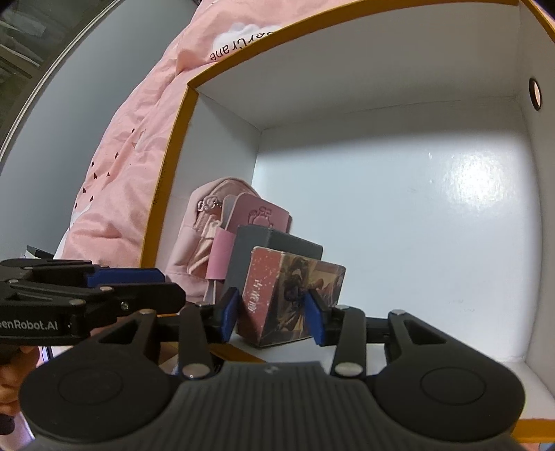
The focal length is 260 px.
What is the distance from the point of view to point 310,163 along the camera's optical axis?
251mm

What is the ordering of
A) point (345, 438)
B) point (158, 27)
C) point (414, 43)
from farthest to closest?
point (158, 27)
point (414, 43)
point (345, 438)

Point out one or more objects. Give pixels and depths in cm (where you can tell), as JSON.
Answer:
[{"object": "maroon card box", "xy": [295, 298], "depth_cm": 14.3}, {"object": "grey case", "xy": [278, 246]}]

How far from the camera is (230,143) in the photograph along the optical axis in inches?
10.58

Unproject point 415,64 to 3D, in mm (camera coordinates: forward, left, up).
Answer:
(143, -107, 127)

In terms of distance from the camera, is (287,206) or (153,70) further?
(153,70)

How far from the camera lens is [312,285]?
157mm

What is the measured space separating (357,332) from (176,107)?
0.371 m

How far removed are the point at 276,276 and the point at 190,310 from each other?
49 millimetres

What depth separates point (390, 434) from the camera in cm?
3.3

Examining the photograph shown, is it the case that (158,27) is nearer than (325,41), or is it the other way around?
(325,41)

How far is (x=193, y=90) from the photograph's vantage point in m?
0.225

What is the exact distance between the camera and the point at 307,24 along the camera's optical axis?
5.27 inches

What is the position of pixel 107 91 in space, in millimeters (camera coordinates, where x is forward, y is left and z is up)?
(1093, 942, 806)

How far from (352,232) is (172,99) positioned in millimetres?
335

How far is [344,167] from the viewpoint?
0.227 metres

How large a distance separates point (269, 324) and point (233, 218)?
9.1 cm

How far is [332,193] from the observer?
0.751ft
